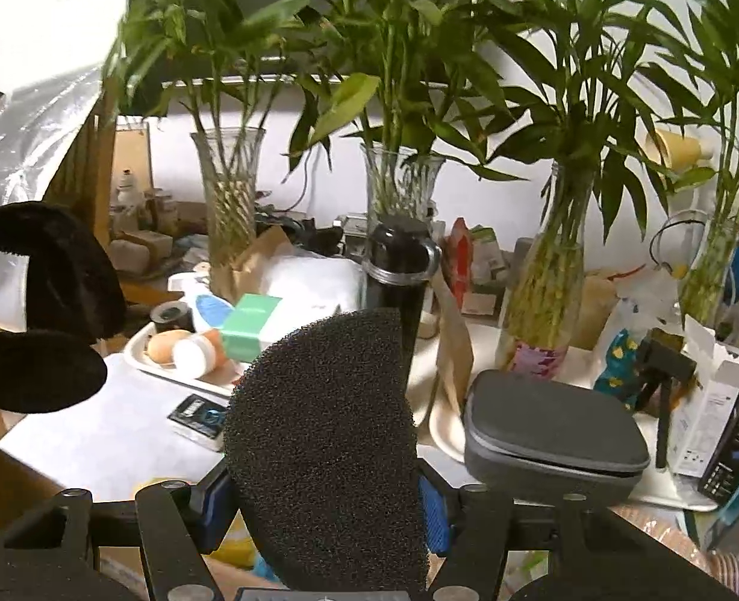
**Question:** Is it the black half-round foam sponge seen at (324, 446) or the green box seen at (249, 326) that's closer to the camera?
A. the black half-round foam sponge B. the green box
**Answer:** A

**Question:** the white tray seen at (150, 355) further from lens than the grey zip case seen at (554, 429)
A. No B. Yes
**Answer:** B

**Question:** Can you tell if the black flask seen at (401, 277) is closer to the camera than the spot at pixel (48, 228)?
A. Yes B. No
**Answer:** B

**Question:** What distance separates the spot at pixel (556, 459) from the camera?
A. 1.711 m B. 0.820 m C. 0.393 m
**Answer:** C

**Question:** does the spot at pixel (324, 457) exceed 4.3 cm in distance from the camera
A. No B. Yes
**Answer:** B

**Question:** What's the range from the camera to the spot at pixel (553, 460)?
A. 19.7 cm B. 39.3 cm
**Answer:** B

